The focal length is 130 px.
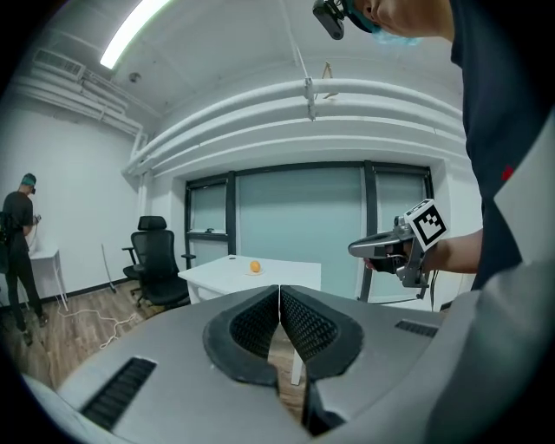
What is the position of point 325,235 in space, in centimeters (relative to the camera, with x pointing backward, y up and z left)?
(-148.5, -17.0, -55.3)

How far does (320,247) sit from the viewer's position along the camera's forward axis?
1.50 meters

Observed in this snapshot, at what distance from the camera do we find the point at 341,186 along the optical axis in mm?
1430

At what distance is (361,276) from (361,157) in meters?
1.37

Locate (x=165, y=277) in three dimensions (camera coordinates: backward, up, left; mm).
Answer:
(-1189, -673, 1335)

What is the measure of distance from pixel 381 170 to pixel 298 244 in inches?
51.67

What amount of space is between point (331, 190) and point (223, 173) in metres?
1.49

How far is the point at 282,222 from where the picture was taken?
1.62m

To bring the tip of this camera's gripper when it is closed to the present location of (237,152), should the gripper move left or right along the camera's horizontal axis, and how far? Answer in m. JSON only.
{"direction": "left", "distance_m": 0.488}

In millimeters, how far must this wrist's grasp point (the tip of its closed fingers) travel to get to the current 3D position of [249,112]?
1342

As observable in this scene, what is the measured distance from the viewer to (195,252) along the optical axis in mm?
1992

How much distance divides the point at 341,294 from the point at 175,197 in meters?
2.77

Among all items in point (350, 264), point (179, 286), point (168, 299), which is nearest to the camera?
point (168, 299)

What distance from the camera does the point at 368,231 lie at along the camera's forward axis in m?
1.30

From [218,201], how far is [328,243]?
63.67 inches

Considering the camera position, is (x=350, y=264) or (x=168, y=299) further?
(x=350, y=264)

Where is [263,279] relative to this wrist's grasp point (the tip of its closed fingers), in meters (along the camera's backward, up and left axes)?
(-0.675, -0.318, 0.105)

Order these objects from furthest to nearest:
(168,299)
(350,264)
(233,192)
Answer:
(233,192) → (350,264) → (168,299)

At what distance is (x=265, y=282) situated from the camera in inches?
29.63

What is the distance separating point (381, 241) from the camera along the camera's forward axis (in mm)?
210

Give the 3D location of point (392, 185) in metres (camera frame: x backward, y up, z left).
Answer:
(-1.256, 0.432, -1.366)

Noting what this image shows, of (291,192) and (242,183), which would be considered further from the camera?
(242,183)

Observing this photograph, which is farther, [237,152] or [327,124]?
[237,152]

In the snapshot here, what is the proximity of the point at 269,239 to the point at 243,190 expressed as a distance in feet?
2.51

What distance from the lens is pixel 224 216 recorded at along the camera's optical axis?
1.82 metres

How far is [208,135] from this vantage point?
1.14m

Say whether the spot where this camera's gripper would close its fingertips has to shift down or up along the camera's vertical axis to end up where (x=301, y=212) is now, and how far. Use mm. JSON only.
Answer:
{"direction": "up", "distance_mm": 161}
